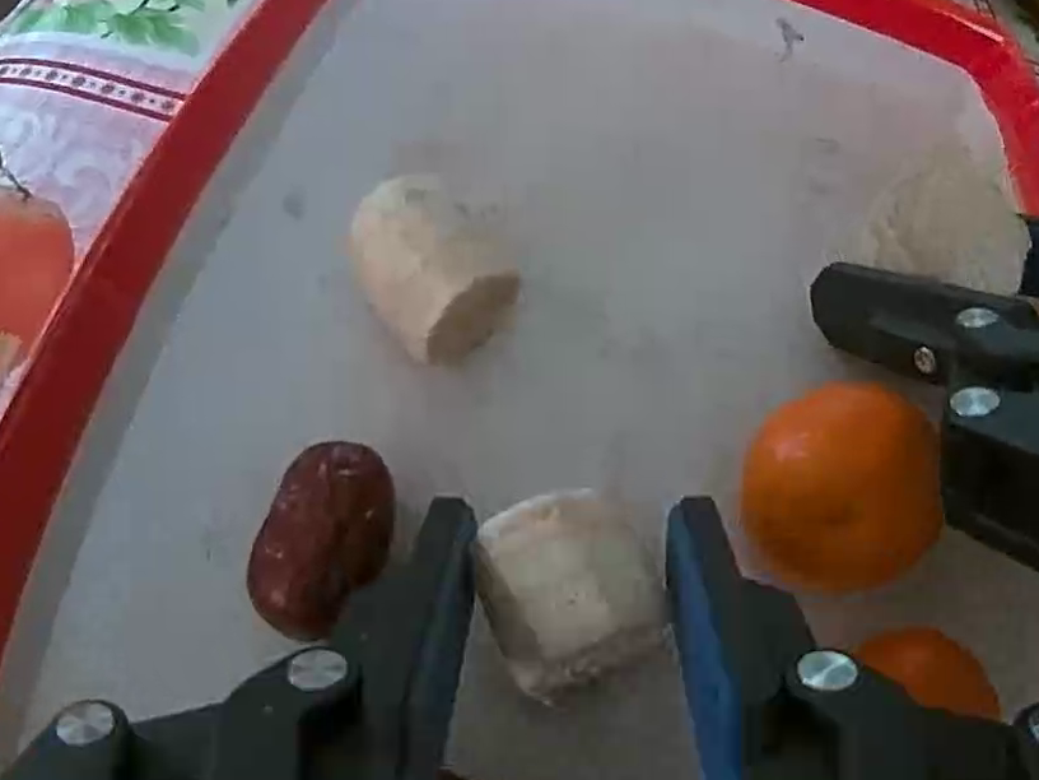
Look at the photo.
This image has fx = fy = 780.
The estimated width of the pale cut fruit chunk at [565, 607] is 2.7 centimetres.
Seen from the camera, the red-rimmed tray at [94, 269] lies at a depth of 11.5 centimetres.
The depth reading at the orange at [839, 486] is 11.4 centimetres.
